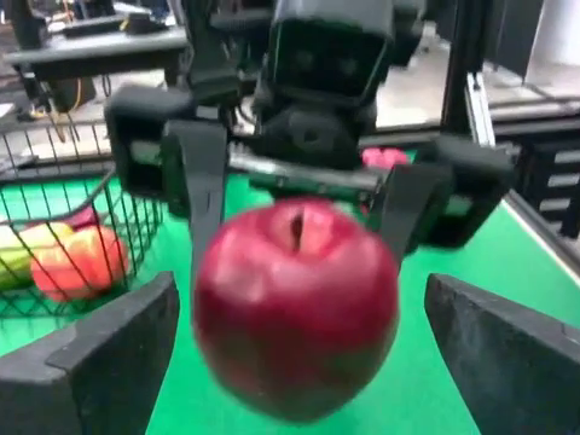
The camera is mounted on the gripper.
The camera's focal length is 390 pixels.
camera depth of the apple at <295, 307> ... 0.099 meters
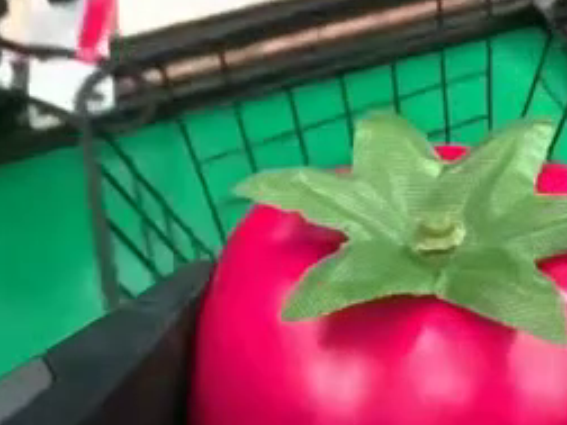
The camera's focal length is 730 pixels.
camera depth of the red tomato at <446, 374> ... 0.073 meters
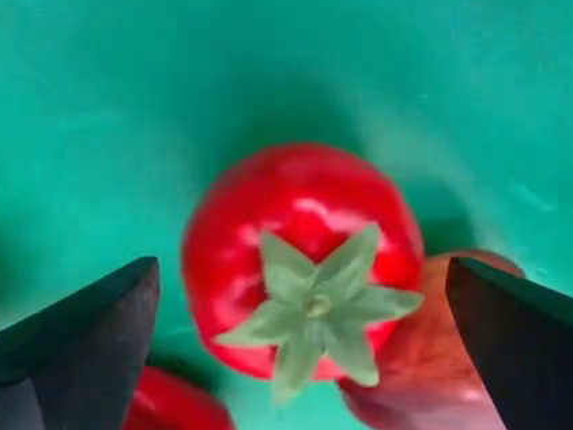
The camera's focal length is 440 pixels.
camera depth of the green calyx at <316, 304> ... 0.123 meters
